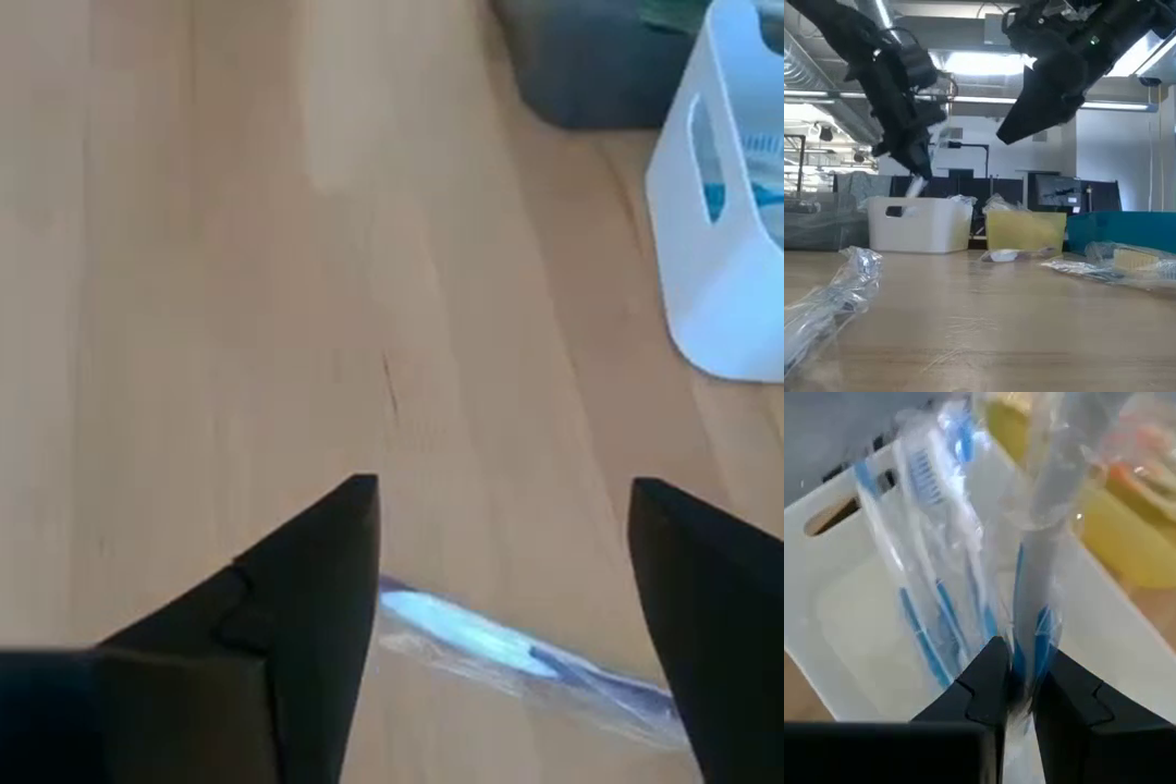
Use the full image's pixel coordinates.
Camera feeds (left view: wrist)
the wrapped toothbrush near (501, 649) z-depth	9.0 inches
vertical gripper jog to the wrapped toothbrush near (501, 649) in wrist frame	4.1 inches down
